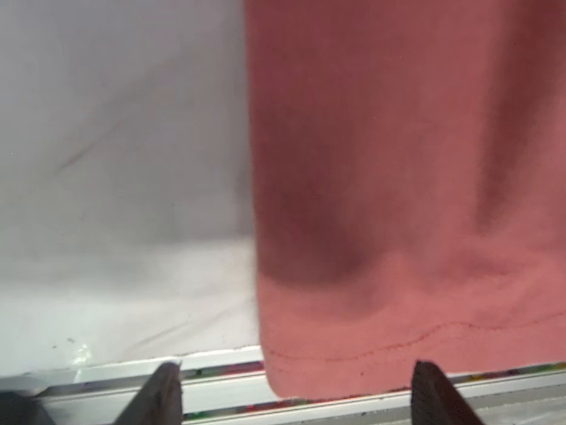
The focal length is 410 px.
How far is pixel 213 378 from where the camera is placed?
15.5cm

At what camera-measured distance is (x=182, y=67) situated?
72 millimetres

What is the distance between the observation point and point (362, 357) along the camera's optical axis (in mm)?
133

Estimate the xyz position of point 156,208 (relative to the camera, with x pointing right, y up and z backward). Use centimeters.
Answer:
(-2.8, 0.1, -9.5)

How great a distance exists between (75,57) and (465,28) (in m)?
0.07

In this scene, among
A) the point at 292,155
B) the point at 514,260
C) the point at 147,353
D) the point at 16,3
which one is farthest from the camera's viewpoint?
the point at 147,353

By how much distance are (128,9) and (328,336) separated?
3.73 inches

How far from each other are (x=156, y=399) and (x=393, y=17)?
8.1 cm

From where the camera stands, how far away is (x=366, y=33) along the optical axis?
0.07 m

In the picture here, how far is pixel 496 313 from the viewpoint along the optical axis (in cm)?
12.2

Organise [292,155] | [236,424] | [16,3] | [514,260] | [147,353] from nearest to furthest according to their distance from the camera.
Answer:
[16,3] → [292,155] → [514,260] → [147,353] → [236,424]

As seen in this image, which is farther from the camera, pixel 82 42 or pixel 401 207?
pixel 401 207

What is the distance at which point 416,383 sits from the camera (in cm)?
9.7

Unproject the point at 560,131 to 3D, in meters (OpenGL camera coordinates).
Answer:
(0.053, 0.015, -0.075)

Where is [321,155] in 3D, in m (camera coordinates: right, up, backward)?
(0.008, 0.012, -0.085)

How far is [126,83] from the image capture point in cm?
7.4

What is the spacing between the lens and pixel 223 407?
171mm

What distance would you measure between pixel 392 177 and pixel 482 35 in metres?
0.03

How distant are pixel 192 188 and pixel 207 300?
39mm

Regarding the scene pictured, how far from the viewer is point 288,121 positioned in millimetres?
79

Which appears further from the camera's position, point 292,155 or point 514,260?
point 514,260

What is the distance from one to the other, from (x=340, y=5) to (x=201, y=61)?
0.086ft

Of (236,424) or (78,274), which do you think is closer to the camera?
(78,274)
